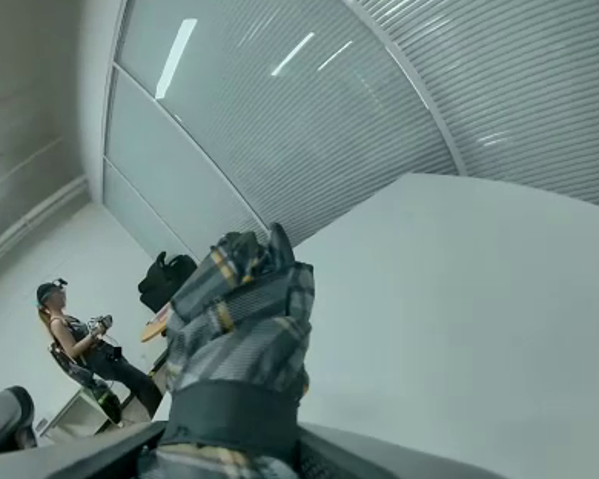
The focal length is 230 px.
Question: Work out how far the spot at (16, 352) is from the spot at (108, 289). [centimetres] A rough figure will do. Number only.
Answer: 151

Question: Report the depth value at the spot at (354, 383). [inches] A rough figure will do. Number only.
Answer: 11

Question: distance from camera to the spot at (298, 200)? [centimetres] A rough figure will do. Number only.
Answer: 131

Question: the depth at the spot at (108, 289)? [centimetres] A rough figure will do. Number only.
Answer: 229

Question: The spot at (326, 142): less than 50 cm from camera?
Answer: no

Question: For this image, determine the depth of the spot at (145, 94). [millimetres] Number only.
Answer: 1252

